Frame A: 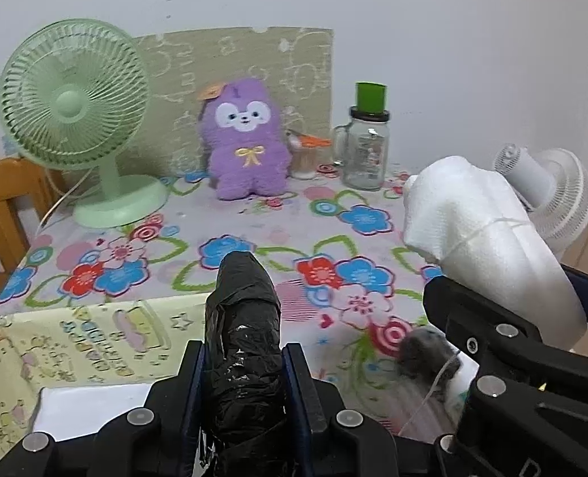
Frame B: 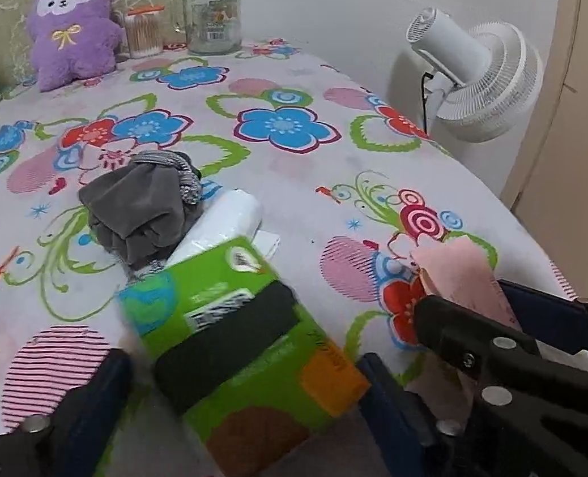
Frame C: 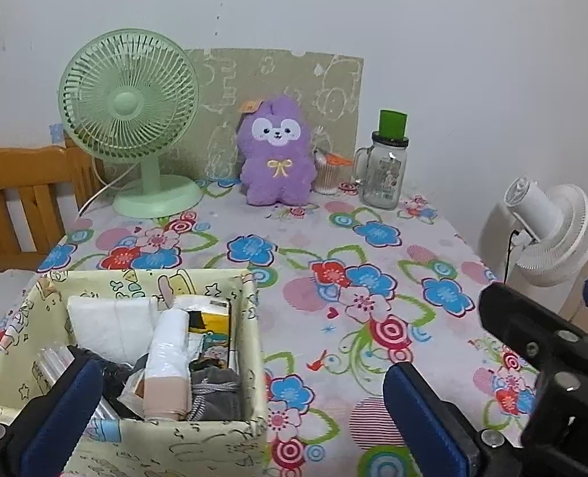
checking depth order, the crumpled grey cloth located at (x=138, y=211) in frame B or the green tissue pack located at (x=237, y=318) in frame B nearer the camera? the green tissue pack
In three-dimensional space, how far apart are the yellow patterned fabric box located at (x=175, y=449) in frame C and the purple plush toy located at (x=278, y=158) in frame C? ~20.6 inches
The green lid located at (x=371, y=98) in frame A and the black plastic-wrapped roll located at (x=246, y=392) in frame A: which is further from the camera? the green lid
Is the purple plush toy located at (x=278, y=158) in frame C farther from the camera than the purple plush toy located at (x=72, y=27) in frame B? yes
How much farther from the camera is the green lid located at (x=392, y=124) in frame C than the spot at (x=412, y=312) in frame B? 17.8 inches
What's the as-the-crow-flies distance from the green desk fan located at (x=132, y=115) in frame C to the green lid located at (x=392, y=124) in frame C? ~17.3 inches
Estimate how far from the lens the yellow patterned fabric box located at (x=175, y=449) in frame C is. ~6.4 inches
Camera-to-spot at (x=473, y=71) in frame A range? ~26.9 inches
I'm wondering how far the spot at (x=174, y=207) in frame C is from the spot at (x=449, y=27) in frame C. ~28.2 inches
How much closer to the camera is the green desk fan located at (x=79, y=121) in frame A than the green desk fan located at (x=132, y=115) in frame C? 3.1 inches
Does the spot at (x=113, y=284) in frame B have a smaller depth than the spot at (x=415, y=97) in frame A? yes
